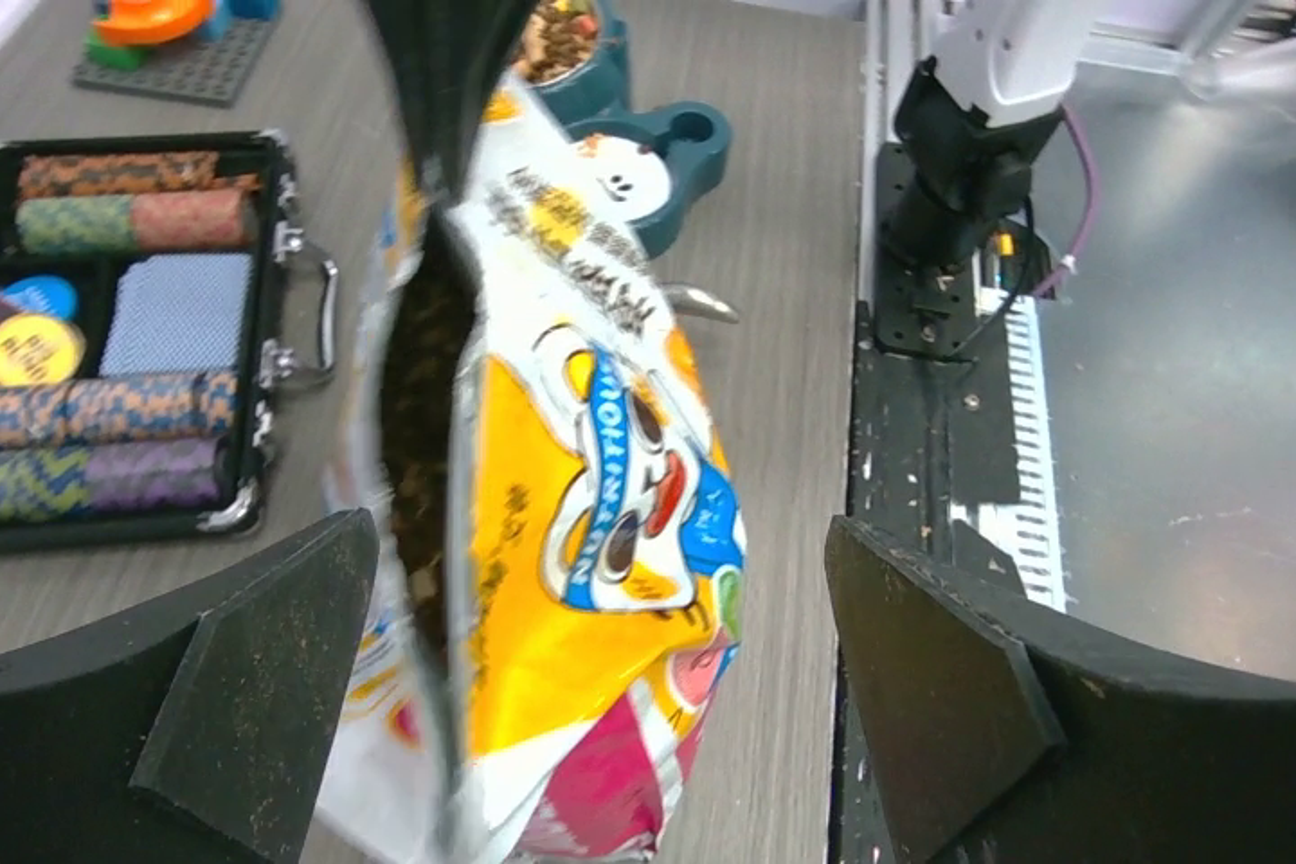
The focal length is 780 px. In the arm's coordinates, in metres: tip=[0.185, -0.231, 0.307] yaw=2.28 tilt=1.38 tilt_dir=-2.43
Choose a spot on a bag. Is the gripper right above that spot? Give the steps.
Bag: at (530, 459)
Where the gripper would land: (594, 644)
Gap right in the image ≈ -0.019 m
Gap up in the image ≈ 0.044 m
Image right, in the arm's axes = (cos(yaw), sin(yaw)) = (cos(2.28), sin(2.28)) = (-0.651, 0.759)
Image up, in the arm's axes = (-sin(yaw), cos(yaw)) = (-0.759, -0.651)
Move = gap right × image right + gap up × image up = -0.019 × (-0.651, 0.759) + 0.044 × (-0.759, -0.651) = (-0.021, -0.043) m
Goal = tip + move = (0.185, -0.231) + (-0.021, -0.043) = (0.164, -0.274) m
Length of the move = √((-0.021)² + (-0.043)²) = 0.048 m
Lined up (within 0.02 m)? 0.048 ≥ 0.02, so no
